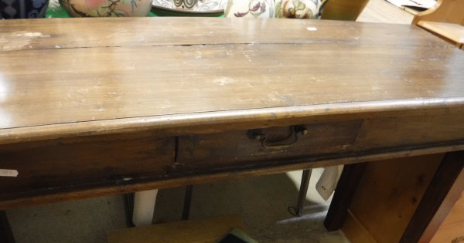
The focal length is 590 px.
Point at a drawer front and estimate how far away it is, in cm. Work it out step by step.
Location: (264, 145)
Endpoints: (178, 156), (356, 134)
Apparent size = √((356 − 178)² + (156 − 134)²) = 179 px
Actual size ≈ 38.1 cm
Depth = focal length × actual size / apparent size = 590 × 38.1 / 179 = 125.6 cm
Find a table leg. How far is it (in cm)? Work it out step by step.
Location: (343, 195)
Endpoints: (329, 230), (356, 163)
Apparent size = √((356 − 329)² + (230 − 163)²) = 72 px
Actual size ≈ 23.6 cm
Depth = focal length × actual size / apparent size = 590 × 23.6 / 72 = 193.4 cm
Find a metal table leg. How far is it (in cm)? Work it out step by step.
Location: (301, 194)
Endpoints: (295, 215), (309, 169)
Apparent size = √((309 − 295)² + (215 − 169)²) = 48 px
Actual size ≈ 16.5 cm
Depth = focal length × actual size / apparent size = 590 × 16.5 / 48 = 202.8 cm
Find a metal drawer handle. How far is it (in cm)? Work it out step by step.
Location: (278, 143)
Endpoints: (250, 138), (307, 133)
Apparent size = √((307 − 250)² + (138 − 133)²) = 57 px
Actual size ≈ 12.2 cm
Depth = focal length × actual size / apparent size = 590 × 12.2 / 57 = 126.3 cm
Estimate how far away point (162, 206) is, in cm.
202.3
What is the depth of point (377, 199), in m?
1.875
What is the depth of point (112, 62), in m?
1.268
